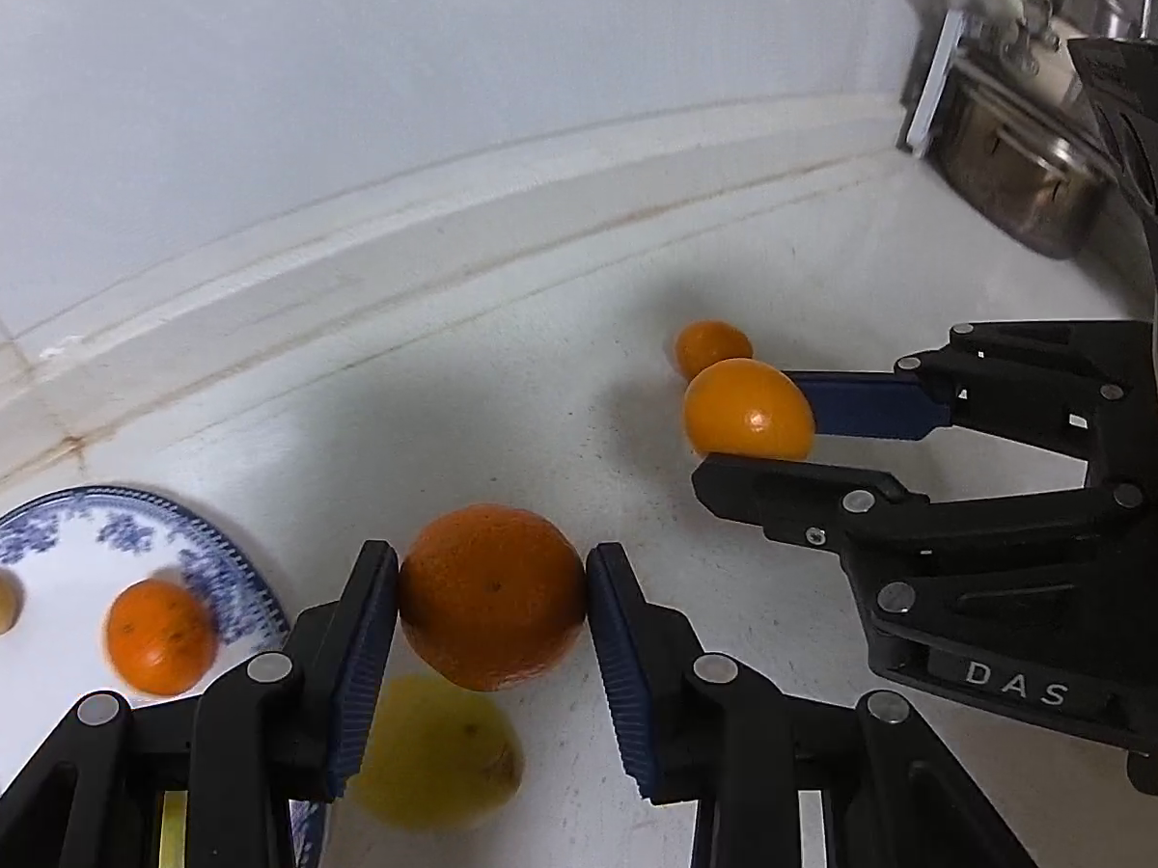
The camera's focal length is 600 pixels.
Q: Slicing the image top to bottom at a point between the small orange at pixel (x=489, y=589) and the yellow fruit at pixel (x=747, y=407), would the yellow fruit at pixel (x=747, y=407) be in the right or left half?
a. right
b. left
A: a.
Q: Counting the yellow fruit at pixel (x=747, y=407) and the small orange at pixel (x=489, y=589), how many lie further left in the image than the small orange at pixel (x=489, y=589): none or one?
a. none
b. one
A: a.
